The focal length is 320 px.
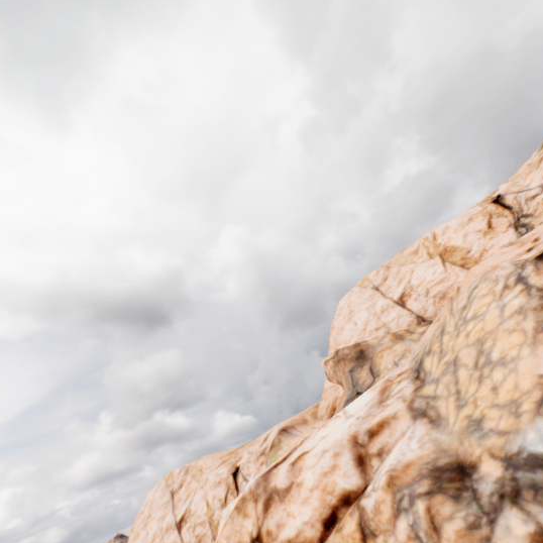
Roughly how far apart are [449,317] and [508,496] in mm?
7165

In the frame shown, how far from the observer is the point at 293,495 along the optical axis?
41.0ft

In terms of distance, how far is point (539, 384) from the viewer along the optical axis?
8166 millimetres

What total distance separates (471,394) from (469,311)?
11.0 feet

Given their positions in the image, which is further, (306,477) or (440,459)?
(306,477)

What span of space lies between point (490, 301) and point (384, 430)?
616 centimetres

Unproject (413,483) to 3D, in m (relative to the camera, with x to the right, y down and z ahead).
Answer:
(4.24, 6.35, 9.15)

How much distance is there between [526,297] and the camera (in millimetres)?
9922

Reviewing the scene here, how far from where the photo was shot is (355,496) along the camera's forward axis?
1132cm

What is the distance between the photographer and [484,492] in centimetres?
792

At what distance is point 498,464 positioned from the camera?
800 centimetres

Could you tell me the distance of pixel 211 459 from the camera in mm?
40598

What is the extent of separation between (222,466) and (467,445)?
34.6 meters

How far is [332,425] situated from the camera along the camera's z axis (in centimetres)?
1393

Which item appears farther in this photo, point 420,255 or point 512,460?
point 420,255

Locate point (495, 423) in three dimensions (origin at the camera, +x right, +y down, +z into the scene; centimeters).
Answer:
(636, 434, 872)

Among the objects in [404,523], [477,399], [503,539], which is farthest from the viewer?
[477,399]

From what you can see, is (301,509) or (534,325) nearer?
(534,325)

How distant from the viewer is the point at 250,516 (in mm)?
13148

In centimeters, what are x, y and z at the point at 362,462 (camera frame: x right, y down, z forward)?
(348, 727, 1173)

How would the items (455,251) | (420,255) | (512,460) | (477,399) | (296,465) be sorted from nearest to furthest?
(512,460)
(477,399)
(296,465)
(455,251)
(420,255)

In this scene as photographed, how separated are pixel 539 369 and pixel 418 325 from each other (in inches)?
962

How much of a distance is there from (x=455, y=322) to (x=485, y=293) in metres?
1.65
